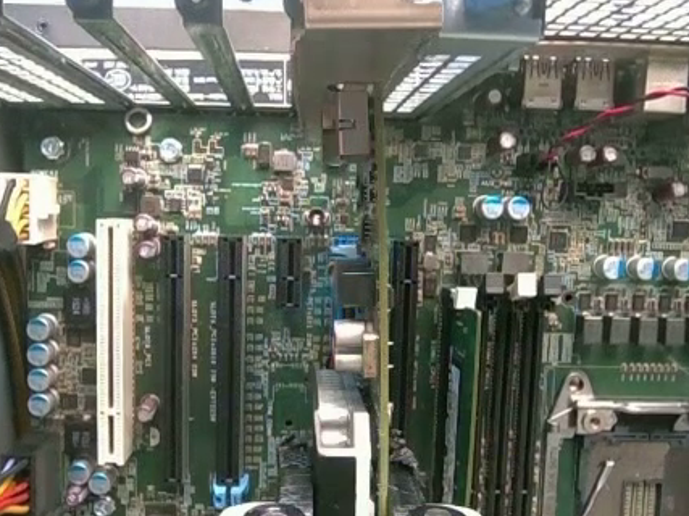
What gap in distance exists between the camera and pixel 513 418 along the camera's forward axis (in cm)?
23.8

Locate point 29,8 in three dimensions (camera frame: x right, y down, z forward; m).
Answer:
(-0.061, -0.048, 0.120)

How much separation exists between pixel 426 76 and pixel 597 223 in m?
0.113

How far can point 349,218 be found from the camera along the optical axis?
229 mm

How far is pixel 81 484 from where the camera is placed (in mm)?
222

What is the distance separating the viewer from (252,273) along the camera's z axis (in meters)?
0.227

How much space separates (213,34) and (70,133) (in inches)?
4.61

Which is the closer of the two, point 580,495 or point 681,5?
point 681,5

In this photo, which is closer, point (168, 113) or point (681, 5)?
point (681, 5)

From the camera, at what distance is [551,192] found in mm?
234

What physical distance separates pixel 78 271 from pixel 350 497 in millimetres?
138

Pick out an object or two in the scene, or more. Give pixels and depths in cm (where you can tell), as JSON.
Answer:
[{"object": "motherboard", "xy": [604, 197], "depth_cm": 23.6}, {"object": "gpu", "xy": [344, 439]}]

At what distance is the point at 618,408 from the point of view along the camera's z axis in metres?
0.236

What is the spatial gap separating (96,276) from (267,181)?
69mm

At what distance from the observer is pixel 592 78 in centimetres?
21.6

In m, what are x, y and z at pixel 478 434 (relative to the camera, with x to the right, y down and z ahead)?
(0.049, 0.065, 0.235)

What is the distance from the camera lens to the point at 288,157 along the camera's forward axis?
0.734ft
